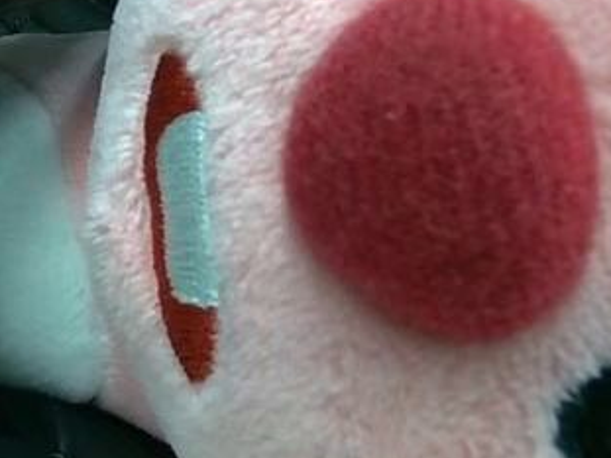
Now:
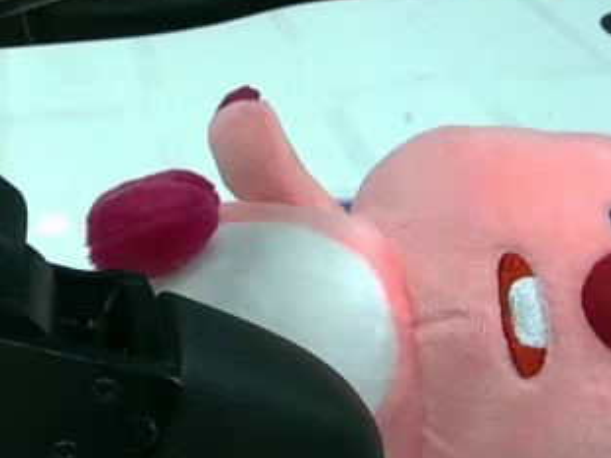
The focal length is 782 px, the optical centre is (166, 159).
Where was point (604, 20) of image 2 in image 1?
out of view
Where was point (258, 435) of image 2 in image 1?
on the gripper
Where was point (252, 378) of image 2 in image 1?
on the gripper
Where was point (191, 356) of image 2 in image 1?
on the gripper
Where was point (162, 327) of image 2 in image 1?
on the gripper
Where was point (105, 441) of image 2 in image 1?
on the gripper
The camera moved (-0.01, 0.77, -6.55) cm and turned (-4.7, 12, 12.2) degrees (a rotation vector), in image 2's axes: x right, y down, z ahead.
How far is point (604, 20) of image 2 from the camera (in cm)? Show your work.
Same point in image 1: out of view, so can't triangulate
Depth ≈ 51.0 cm
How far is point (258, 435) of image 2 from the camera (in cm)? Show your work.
Same point in image 1: it moves with the camera, so can't triangulate
Depth ≈ 10.0 cm
